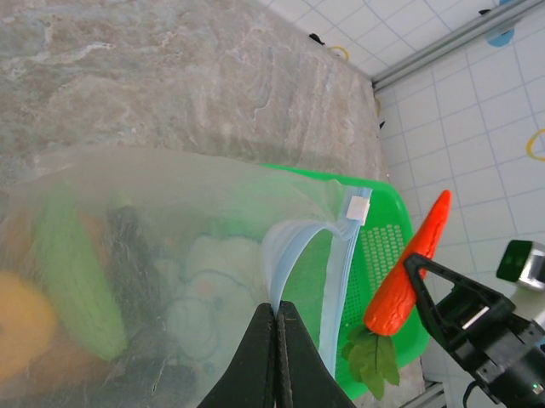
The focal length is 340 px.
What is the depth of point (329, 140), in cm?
63.7
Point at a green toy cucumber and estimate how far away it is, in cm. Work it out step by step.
Pixel: (74, 280)
Edge pixels: (43, 204), (107, 359)
Size in pixels = √((107 - 43)² + (359 - 204)²) = 168 px
Actual size ≈ 14.5 cm
Distance = focal length × actual size / size in pixels = 340 × 14.5 / 168 = 29.3 cm
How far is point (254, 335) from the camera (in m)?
0.073
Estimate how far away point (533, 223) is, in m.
0.623
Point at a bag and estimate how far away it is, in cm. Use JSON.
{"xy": [142, 255], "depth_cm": 31.5}
